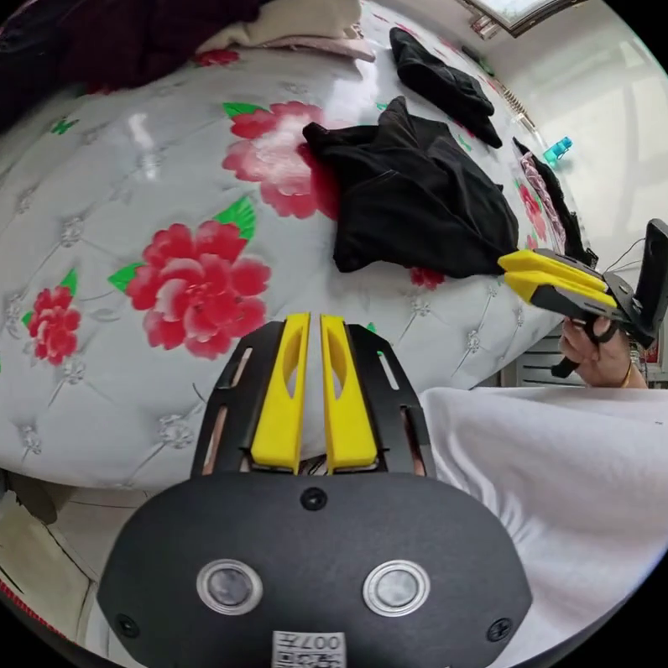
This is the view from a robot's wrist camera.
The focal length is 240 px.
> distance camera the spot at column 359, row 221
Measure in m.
0.246 m.
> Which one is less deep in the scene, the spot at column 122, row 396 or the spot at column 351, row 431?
The spot at column 351, row 431.
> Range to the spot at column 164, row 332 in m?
0.196 m.
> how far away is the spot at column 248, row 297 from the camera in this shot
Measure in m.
0.229 m.
